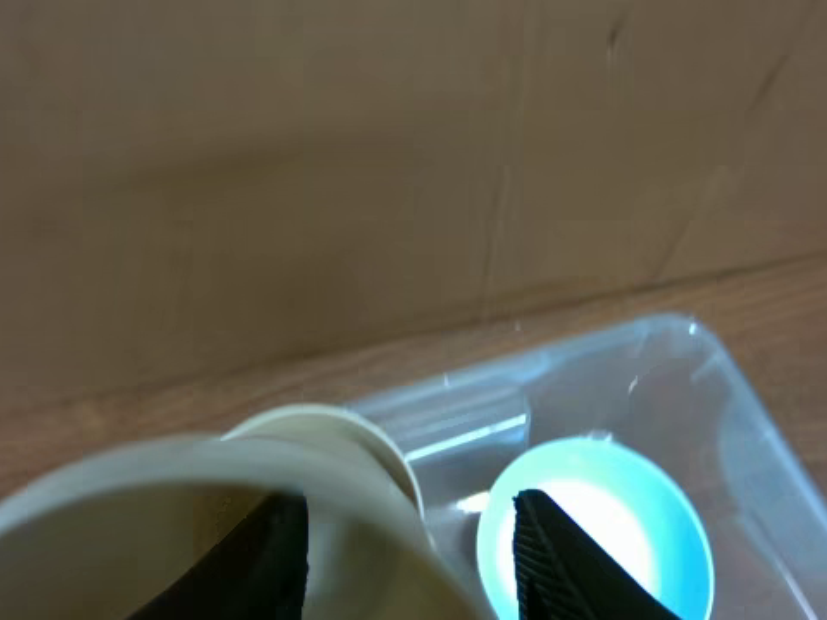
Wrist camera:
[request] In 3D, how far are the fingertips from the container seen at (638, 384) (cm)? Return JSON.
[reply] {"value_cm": 22.6}
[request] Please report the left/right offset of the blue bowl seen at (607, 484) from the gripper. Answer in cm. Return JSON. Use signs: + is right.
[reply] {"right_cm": 11.0}
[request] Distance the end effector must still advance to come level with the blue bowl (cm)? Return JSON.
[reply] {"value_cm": 17.1}
